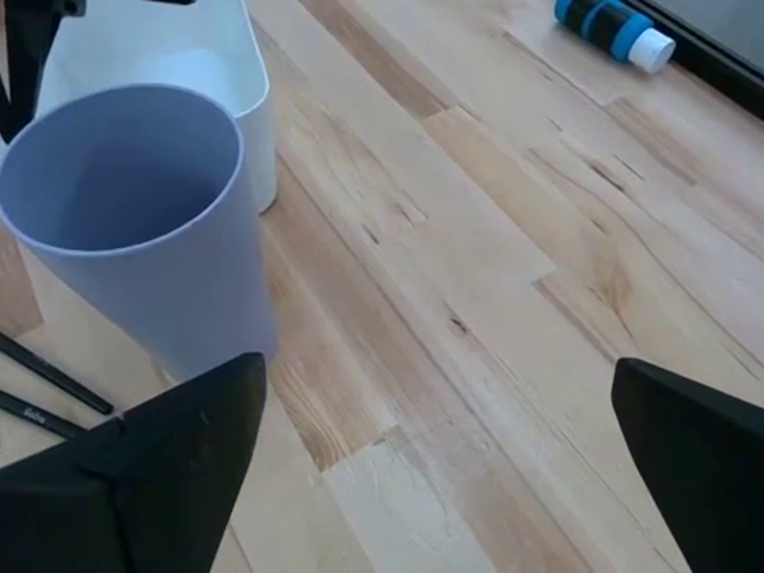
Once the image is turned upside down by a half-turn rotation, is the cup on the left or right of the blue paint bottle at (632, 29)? right
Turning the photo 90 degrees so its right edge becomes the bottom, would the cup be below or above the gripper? above
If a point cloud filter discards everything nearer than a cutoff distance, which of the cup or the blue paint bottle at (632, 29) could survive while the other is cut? the blue paint bottle
